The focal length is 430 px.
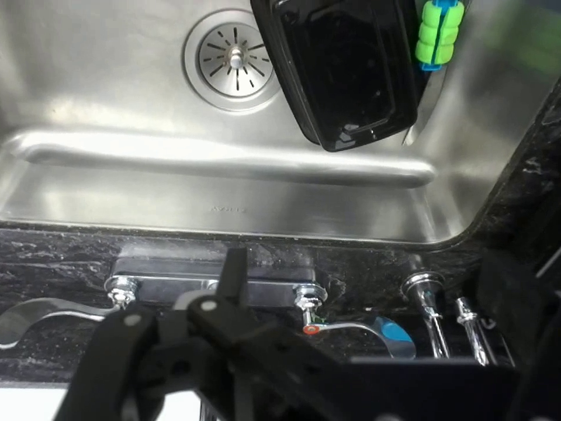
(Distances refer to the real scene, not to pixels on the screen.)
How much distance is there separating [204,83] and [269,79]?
0.235ft

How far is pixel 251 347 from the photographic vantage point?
91 millimetres

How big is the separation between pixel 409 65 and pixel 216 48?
0.200 meters

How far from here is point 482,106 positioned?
0.479 m

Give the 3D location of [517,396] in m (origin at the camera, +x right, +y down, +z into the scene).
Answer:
(0.041, 0.032, 0.074)

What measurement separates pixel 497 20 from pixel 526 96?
0.090 meters

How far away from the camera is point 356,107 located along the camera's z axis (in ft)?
1.517

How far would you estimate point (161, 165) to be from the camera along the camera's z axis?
1.777 feet

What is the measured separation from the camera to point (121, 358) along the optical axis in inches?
3.66

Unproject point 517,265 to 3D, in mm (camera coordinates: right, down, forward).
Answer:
(78, 18, 141)

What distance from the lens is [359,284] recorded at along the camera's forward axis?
515mm

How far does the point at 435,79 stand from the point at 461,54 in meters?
0.036

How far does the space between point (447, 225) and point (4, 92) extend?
520 millimetres

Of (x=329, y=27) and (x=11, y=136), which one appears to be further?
(x=11, y=136)

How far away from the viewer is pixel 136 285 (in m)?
0.520

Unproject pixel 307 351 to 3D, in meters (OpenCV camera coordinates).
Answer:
(0.006, 0.029, 0.090)

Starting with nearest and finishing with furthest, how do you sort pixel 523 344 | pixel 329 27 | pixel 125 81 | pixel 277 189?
pixel 523 344
pixel 329 27
pixel 125 81
pixel 277 189

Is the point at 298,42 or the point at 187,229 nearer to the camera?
the point at 298,42

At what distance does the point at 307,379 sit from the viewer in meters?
0.081

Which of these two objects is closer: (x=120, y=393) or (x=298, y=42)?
(x=120, y=393)

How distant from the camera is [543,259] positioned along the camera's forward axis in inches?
16.19

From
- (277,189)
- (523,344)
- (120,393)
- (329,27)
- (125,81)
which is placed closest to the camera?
(120,393)

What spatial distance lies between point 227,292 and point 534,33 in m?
0.418
